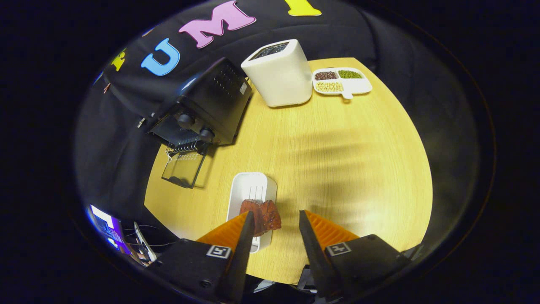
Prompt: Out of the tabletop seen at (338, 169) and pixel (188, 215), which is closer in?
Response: the tabletop seen at (338, 169)

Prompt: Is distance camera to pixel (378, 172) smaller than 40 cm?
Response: yes

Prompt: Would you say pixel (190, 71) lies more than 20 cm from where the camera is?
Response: yes

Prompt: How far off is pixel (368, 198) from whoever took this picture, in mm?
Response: 179 mm

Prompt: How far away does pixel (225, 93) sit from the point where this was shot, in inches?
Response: 11.8 in

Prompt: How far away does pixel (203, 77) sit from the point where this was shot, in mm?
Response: 235 mm

